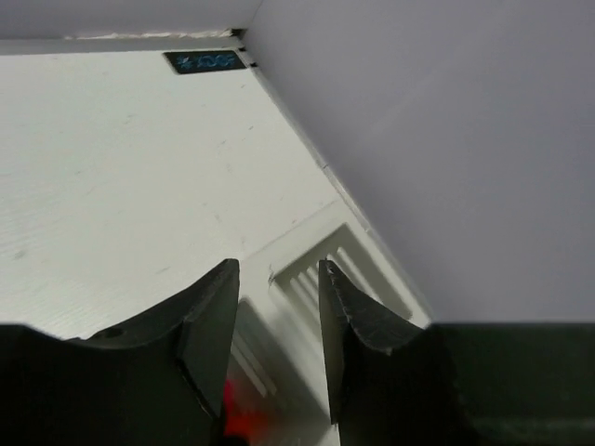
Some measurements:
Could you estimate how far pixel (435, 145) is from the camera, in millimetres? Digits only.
419

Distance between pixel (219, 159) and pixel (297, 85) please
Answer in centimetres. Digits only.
20.2

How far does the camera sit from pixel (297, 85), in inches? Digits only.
20.2

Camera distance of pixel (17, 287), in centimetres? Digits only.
24.1

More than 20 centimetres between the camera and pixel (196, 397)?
Nope.

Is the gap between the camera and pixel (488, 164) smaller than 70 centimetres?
Yep.

